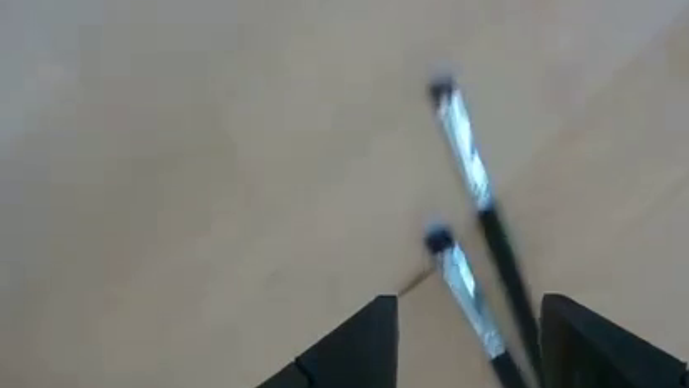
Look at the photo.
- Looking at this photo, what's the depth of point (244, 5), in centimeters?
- Its depth is about 20.6 cm.
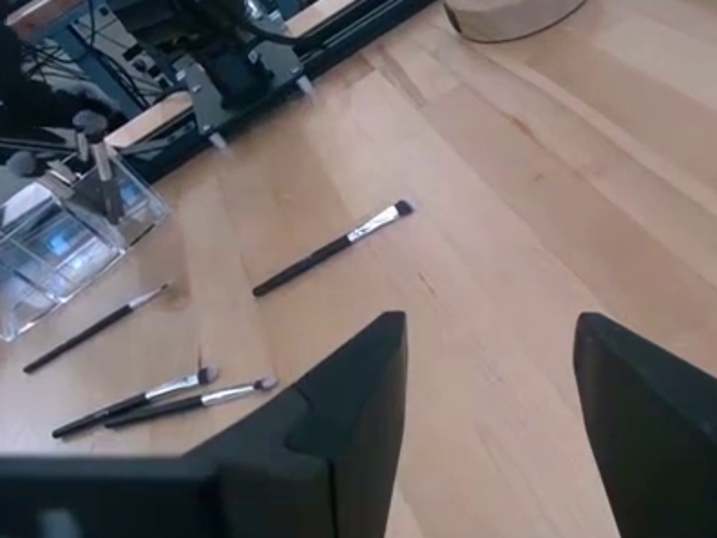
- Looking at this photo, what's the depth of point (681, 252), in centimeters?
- Its depth is about 29.5 cm.
